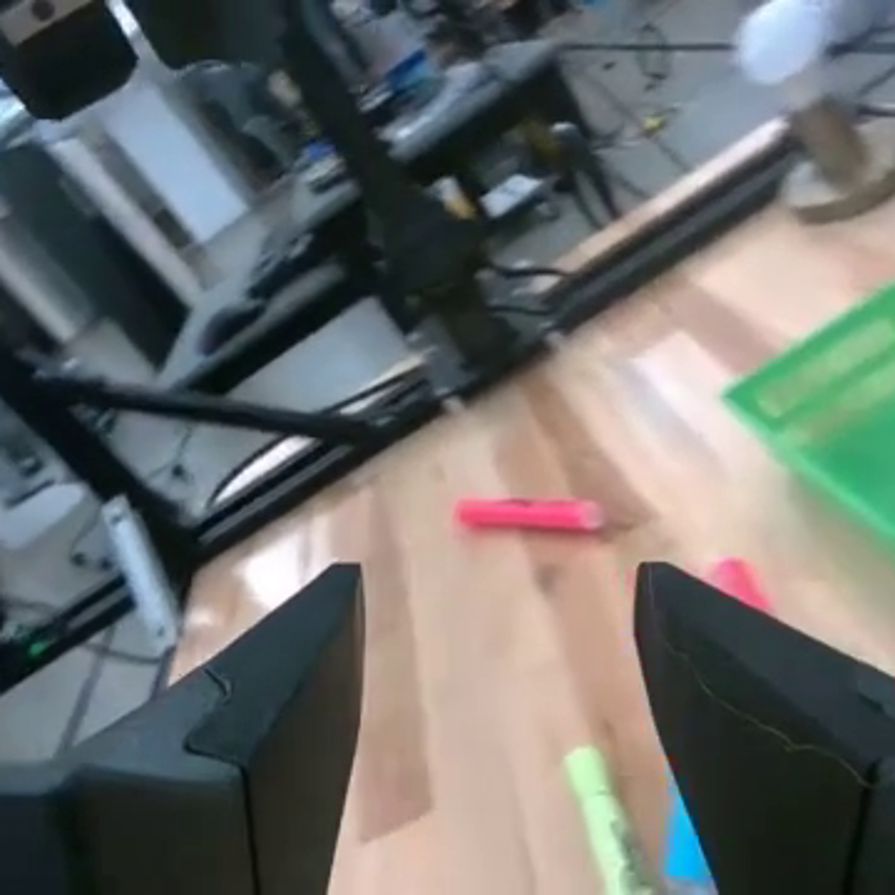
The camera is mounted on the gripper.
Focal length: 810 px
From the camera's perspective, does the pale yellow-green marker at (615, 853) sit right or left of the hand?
right
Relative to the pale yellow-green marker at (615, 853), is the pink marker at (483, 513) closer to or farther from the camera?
farther
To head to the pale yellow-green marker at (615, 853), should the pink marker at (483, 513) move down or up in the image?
down
